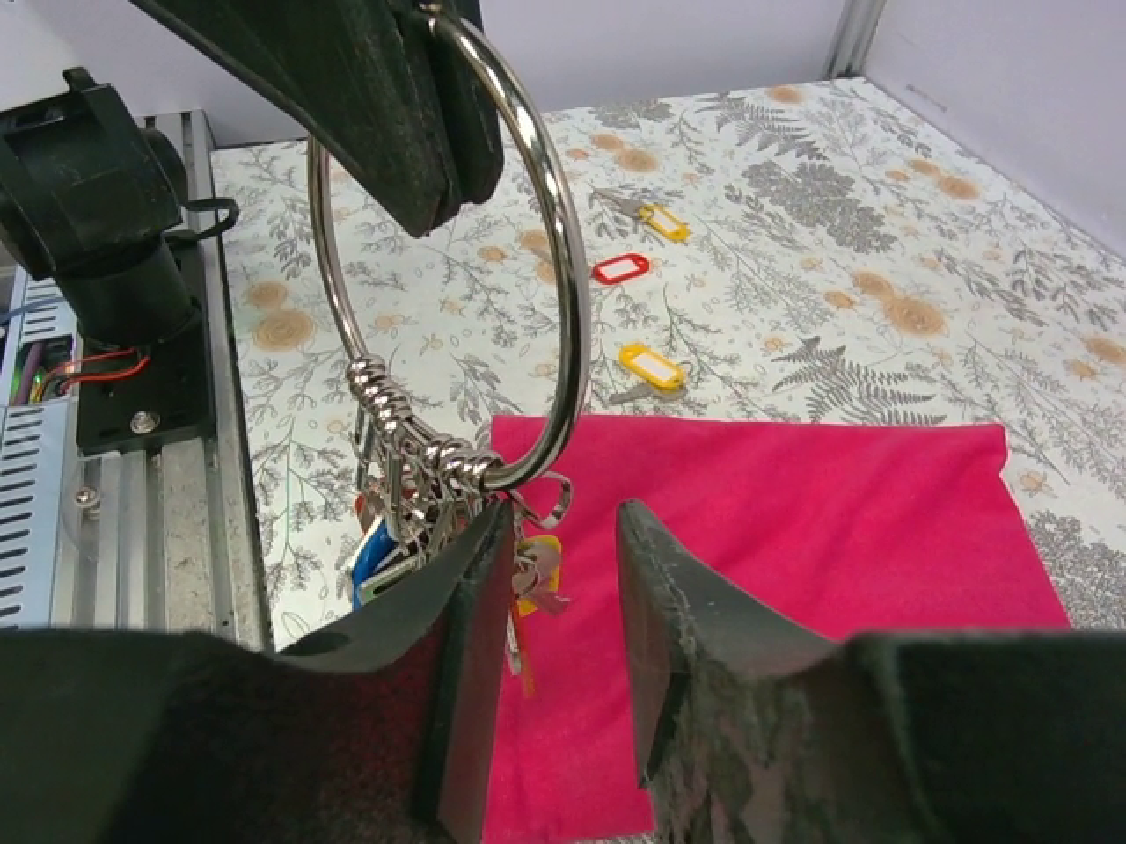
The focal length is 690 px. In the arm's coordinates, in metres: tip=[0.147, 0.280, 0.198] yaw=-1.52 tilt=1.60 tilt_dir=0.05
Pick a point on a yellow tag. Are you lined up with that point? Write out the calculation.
Yellow tag: pixel (639, 359)
Spot straight below the gripper: (565, 515)
Offset right in the picture ~ 0.056 m
Offset up in the picture ~ 0.252 m
Picture right, in the arm's axes = (cos(yaw), sin(yaw)) = (cos(-1.52), sin(-1.52)) = (0.051, -0.999)
Picture up, in the arm's axes = (-sin(yaw), cos(yaw)) = (0.999, 0.051)
Move = offset right * picture right + offset up * picture up = 0.056 * (0.051, -0.999) + 0.252 * (0.999, 0.051) = (0.255, -0.043) m
New position = tip + move = (0.147, 0.280) + (0.255, -0.043) = (0.402, 0.237) m
Distance to move = sqrt(0.255**2 + (-0.043)**2) = 0.259 m
Lined up (within 0.02 m)? 0.259 >= 0.02, so no
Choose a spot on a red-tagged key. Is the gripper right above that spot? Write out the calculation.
Red-tagged key: pixel (630, 264)
Spot straight below the gripper: (565, 515)
Offset right in the picture ~ 0.055 m
Offset up in the picture ~ 0.357 m
Picture right, in the arm's axes = (cos(yaw), sin(yaw)) = (cos(-1.52), sin(-1.52)) = (0.051, -0.999)
Picture up, in the arm's axes = (-sin(yaw), cos(yaw)) = (0.999, 0.051)
Move = offset right * picture right + offset up * picture up = 0.055 * (0.051, -0.999) + 0.357 * (0.999, 0.051) = (0.359, -0.037) m
New position = tip + move = (0.147, 0.280) + (0.359, -0.037) = (0.506, 0.243) m
Distance to move = sqrt(0.359**2 + (-0.037)**2) = 0.361 m
Lined up (within 0.02 m)? 0.361 >= 0.02, so no
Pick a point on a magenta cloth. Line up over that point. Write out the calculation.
Magenta cloth: pixel (857, 528)
Spot straight below the gripper: (565, 515)
Offset right in the picture ~ 0.161 m
Offset up in the picture ~ 0.117 m
Picture right, in the arm's axes = (cos(yaw), sin(yaw)) = (cos(-1.52), sin(-1.52)) = (0.051, -0.999)
Picture up, in the arm's axes = (-sin(yaw), cos(yaw)) = (0.999, 0.051)
Move = offset right * picture right + offset up * picture up = 0.161 * (0.051, -0.999) + 0.117 * (0.999, 0.051) = (0.125, -0.155) m
New position = tip + move = (0.147, 0.280) + (0.125, -0.155) = (0.272, 0.125) m
Distance to move = sqrt(0.125**2 + (-0.155)**2) = 0.199 m
Lined up before the move (within 0.02 m)? 0.199 >= 0.02, so no
